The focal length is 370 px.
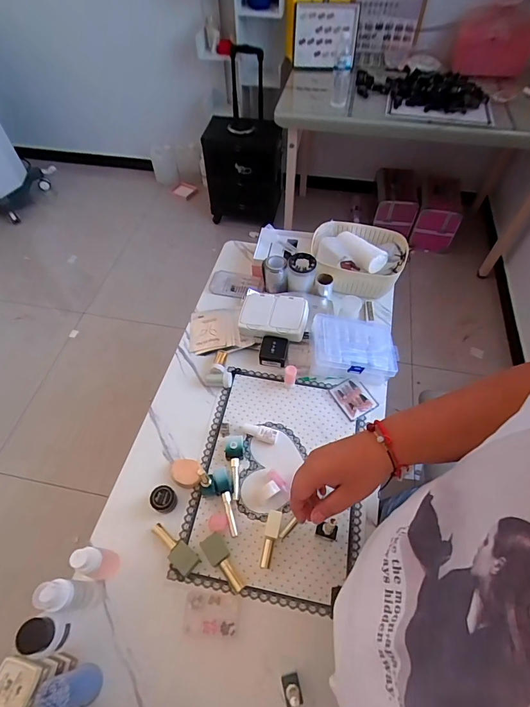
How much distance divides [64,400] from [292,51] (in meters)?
1.95

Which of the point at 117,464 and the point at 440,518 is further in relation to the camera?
the point at 117,464

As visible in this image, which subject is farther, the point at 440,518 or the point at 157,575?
the point at 157,575

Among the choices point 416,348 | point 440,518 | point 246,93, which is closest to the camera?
point 440,518

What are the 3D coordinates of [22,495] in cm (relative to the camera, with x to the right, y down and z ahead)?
(-87.9, 51.6, 135.2)

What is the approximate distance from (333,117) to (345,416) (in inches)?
47.92

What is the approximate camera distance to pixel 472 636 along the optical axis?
204mm

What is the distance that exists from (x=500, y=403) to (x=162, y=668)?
55.2 centimetres

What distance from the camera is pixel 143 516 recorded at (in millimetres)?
608

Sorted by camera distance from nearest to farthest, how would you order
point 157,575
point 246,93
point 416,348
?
point 157,575 < point 416,348 < point 246,93

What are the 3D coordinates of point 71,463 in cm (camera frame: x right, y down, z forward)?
(-73.8, 42.0, 142.2)

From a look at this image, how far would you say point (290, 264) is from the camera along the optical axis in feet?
2.66

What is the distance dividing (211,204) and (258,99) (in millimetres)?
582

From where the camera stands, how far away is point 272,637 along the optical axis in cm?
52.7

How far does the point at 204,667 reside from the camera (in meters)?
0.51

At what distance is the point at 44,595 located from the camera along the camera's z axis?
1.458ft

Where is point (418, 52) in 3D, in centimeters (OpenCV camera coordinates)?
(58.8, -115.2, 142.5)

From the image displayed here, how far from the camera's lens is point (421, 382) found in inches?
62.75

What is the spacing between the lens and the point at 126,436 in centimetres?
153.4

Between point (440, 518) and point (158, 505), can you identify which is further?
point (158, 505)

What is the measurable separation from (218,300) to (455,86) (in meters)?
1.25

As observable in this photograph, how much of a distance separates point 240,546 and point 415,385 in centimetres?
121.7

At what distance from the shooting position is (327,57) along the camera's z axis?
1829 mm
